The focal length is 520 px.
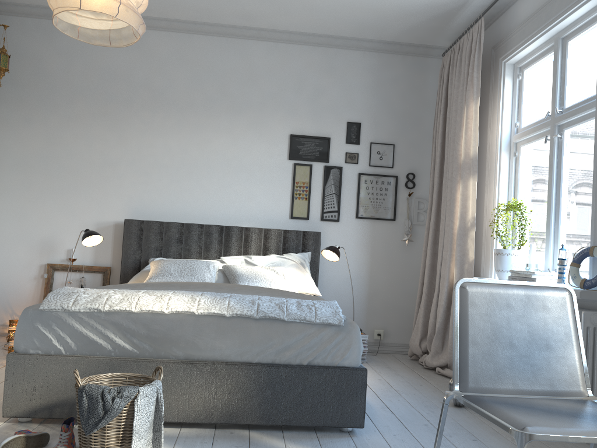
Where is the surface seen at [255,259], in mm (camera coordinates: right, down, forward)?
(-365, 221, 4338)

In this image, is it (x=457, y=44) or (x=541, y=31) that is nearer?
(x=541, y=31)

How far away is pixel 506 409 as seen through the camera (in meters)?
1.41

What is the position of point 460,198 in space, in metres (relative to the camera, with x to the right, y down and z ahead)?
(1.20, -0.26, 3.83)

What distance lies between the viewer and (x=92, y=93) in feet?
14.9

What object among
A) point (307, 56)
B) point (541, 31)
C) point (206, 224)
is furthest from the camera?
point (307, 56)

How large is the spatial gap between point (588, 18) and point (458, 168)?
126 centimetres

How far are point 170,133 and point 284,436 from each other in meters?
3.05

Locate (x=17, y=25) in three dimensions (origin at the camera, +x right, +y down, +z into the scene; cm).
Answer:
(-244, -180, 449)

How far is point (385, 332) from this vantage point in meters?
4.70

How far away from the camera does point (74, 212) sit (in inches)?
176

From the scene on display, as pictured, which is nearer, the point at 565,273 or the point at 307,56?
the point at 565,273

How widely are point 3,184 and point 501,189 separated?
4.07 m

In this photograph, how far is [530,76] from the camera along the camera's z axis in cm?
369

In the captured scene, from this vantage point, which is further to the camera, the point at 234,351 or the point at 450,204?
the point at 450,204

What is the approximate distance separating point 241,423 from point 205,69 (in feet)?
10.8

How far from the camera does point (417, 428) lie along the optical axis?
2.61 m

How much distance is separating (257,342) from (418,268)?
2.71 m

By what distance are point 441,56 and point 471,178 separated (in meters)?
1.66

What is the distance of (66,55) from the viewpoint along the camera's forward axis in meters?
4.52

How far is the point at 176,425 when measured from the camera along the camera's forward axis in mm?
2435

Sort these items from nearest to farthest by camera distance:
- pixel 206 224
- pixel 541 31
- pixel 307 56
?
pixel 541 31, pixel 206 224, pixel 307 56

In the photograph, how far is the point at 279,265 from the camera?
13.9 ft
